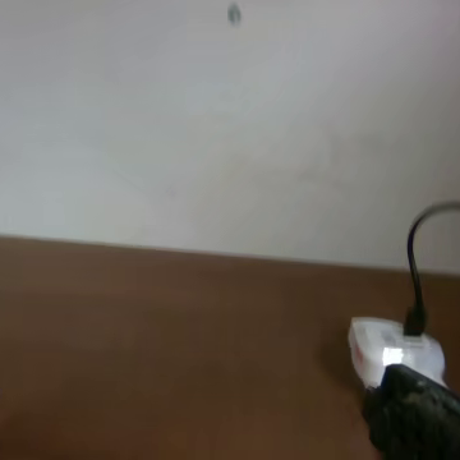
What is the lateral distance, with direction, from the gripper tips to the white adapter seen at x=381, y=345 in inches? right: 6.7 inches
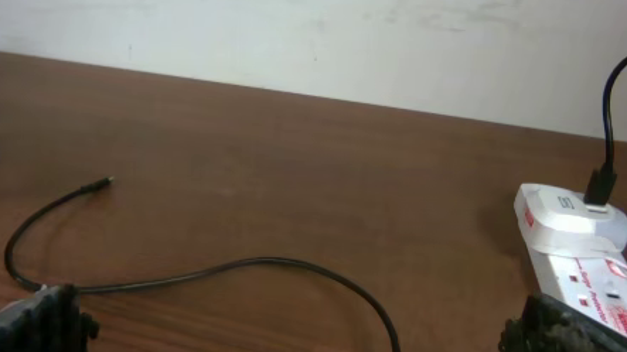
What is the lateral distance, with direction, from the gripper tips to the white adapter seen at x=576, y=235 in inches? right: 7.8 inches
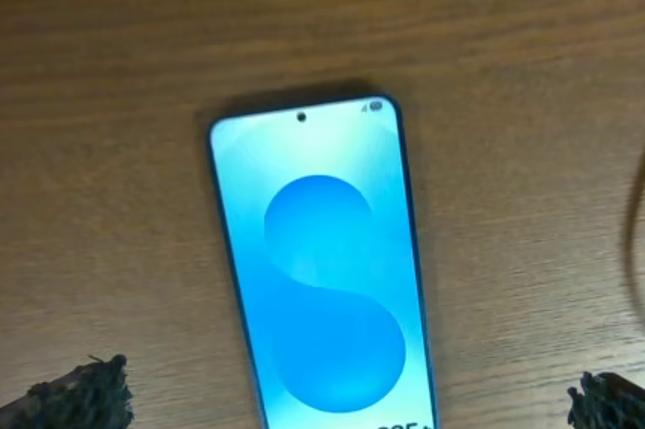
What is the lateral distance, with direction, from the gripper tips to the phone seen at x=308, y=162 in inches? left: 0.8 inches
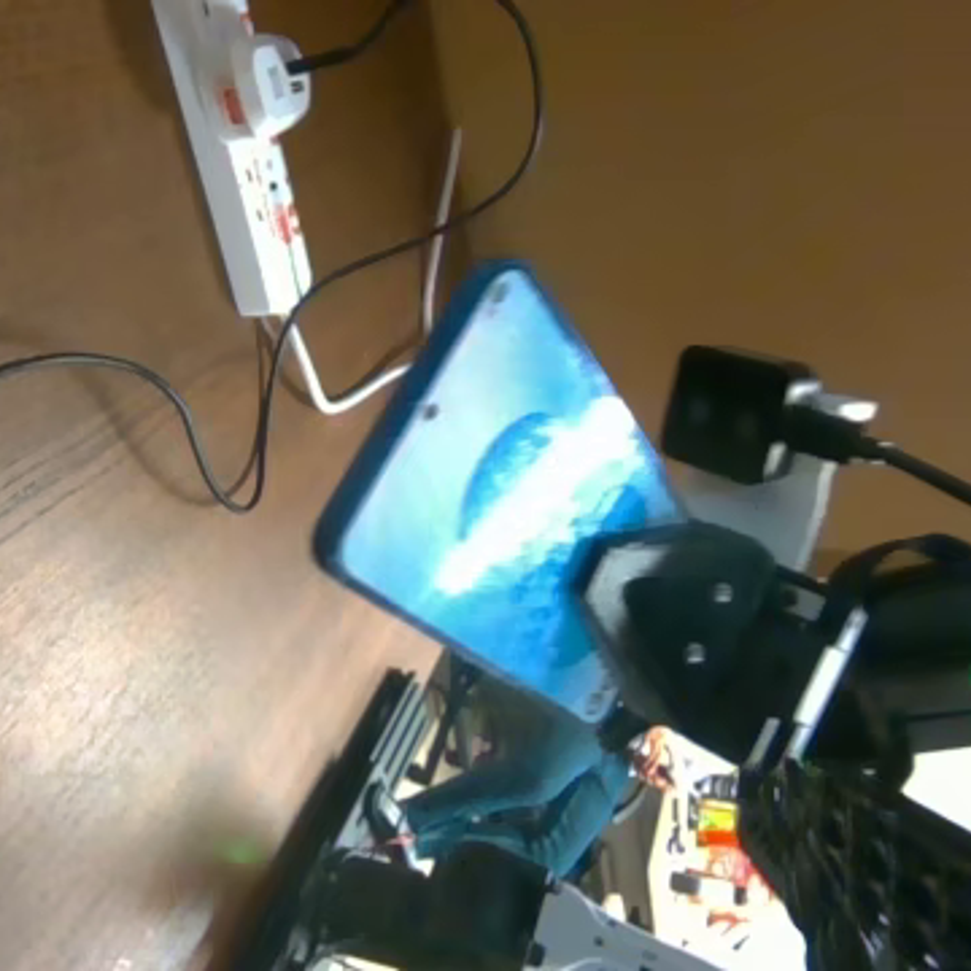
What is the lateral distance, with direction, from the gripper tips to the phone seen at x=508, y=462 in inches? right: 1.1 inches
